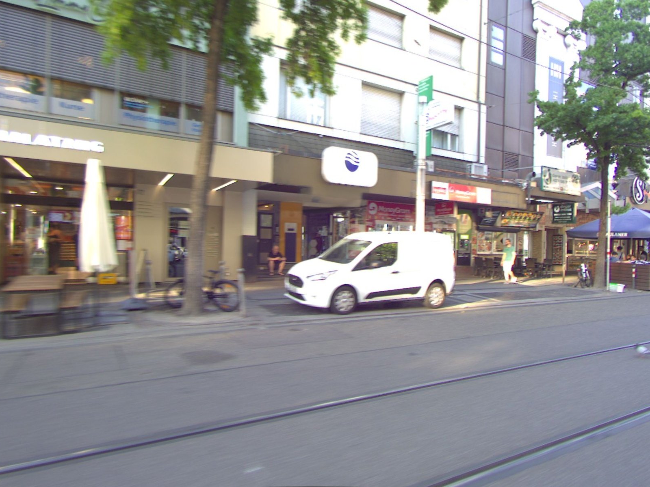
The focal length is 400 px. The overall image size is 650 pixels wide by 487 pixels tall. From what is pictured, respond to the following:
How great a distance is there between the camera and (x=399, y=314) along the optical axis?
8.71m

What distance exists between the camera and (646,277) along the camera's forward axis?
52.4 ft

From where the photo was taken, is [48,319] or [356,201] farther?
[356,201]

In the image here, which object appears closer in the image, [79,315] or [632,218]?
[79,315]

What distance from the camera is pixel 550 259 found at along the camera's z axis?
22.3m

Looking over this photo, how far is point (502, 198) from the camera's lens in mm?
15788

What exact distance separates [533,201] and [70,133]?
2008 centimetres

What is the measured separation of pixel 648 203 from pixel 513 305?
17.3 m

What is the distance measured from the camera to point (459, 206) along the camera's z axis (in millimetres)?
18162

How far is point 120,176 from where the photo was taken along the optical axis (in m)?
11.4

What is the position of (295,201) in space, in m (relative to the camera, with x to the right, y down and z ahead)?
(-1.23, -1.71, 16.83)

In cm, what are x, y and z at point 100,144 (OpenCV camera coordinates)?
(-494, -210, 871)

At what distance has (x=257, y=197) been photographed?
16175mm

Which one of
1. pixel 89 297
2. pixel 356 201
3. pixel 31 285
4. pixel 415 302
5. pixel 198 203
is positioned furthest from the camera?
pixel 356 201

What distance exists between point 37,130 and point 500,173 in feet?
60.3

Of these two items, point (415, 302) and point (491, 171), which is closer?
point (415, 302)

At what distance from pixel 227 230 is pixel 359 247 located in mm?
4470

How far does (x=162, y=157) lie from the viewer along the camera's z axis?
9.35 metres

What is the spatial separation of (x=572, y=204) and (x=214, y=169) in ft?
67.1

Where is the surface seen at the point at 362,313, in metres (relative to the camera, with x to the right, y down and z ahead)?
(0.83, 1.48, 8.78)

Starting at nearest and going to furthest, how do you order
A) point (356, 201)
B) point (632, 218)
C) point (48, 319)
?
point (48, 319), point (356, 201), point (632, 218)

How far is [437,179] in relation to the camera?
546 inches

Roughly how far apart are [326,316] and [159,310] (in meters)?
3.47
